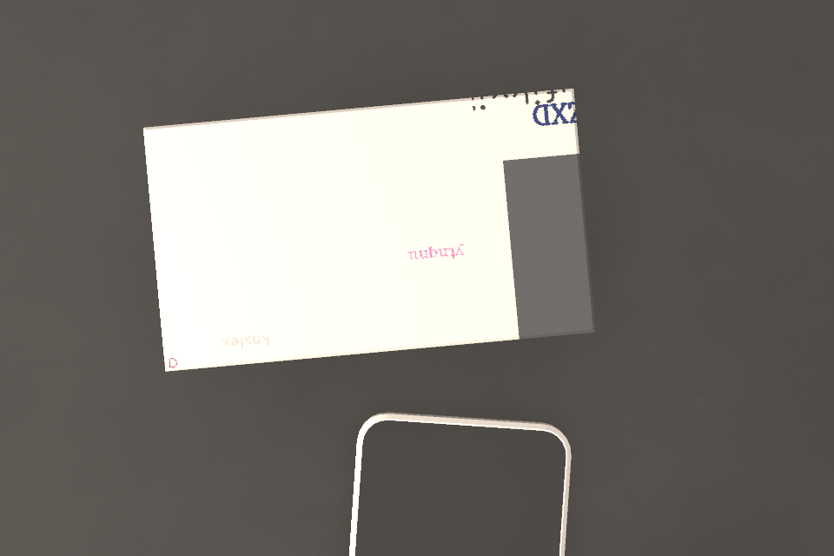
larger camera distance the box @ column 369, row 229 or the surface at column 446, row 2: The surface at column 446, row 2.
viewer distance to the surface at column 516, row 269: 323 mm.
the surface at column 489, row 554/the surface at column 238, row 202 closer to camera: The surface at column 238, row 202.
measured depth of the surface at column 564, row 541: 395 mm.
